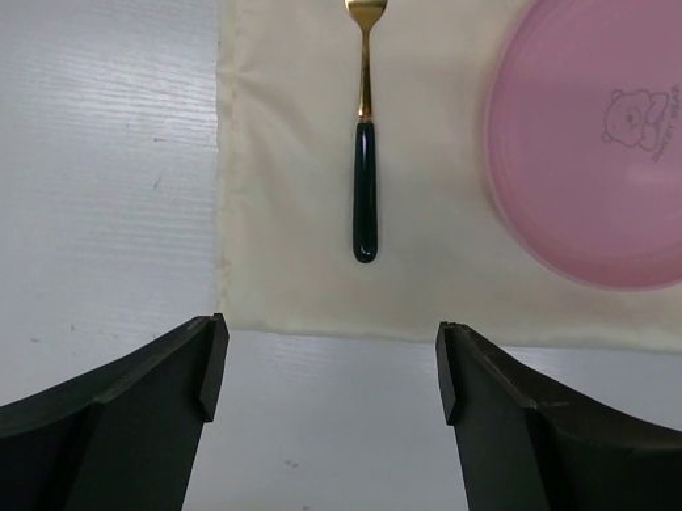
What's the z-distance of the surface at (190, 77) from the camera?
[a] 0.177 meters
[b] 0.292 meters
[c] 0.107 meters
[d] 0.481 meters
b
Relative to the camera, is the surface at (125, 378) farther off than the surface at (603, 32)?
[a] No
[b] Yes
a
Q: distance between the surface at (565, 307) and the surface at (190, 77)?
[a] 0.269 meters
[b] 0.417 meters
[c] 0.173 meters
a
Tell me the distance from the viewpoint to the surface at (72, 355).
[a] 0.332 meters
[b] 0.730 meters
a
